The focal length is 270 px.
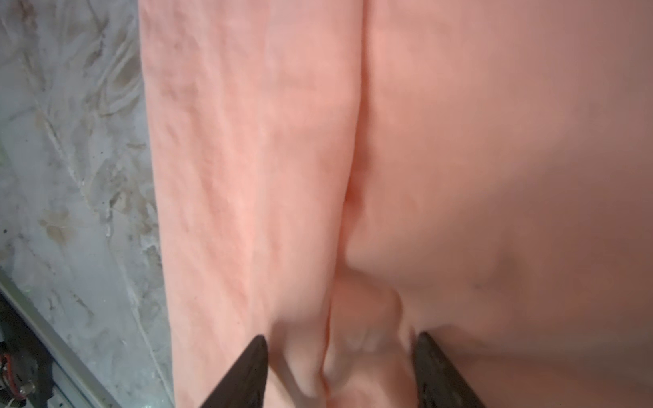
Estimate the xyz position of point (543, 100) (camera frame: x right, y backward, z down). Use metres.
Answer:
(0.056, -0.065, -0.025)

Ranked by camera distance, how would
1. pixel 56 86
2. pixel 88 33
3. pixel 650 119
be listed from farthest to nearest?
pixel 56 86 > pixel 88 33 > pixel 650 119

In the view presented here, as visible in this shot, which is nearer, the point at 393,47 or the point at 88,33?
the point at 393,47

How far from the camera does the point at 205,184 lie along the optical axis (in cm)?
12.8

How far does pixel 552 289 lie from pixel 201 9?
156mm

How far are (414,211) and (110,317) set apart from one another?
23.3cm

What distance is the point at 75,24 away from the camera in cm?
16.4

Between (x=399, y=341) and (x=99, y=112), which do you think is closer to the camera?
(x=399, y=341)

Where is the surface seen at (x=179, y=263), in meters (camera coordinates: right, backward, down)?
(-0.077, -0.148, 0.029)

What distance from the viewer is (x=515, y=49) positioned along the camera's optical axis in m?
0.066

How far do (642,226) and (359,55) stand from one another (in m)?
0.083

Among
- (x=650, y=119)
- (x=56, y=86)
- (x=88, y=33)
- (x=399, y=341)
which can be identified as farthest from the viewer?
(x=56, y=86)

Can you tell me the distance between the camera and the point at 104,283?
20.2 cm

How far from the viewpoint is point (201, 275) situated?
0.139 meters

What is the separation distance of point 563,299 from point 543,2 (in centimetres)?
7.3

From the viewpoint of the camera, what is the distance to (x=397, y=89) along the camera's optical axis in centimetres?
7.9

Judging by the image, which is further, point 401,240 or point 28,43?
point 28,43

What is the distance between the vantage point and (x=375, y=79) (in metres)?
0.080

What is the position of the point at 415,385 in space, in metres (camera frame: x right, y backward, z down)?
(0.031, -0.093, 0.058)

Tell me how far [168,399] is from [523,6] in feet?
0.847

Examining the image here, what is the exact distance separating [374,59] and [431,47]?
0.053 feet

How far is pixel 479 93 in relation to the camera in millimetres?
71

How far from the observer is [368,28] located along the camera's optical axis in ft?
0.258
